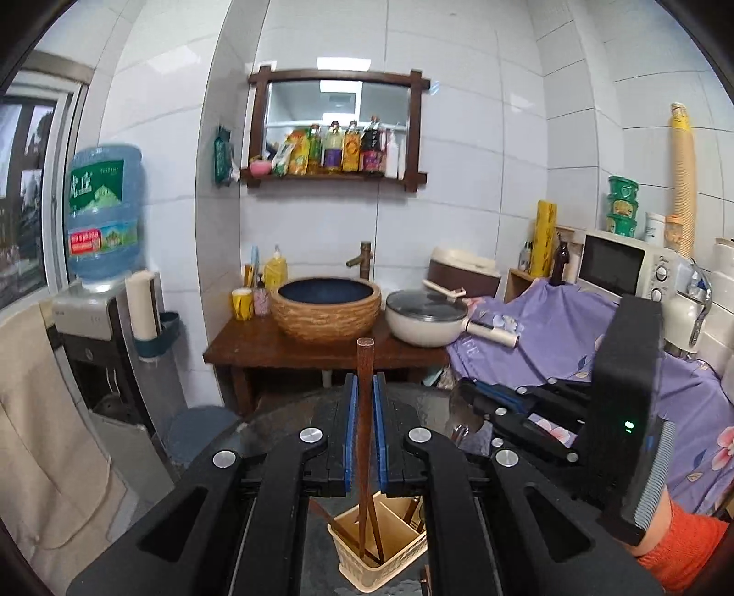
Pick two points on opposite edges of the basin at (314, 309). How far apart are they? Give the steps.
Actual size ≈ 35.3 cm
Edge pixels: (270, 310), (379, 310)
Apparent size = 379 − 270 = 109 px
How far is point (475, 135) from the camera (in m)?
1.05
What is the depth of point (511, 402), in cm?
16.9
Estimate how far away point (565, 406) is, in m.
0.15
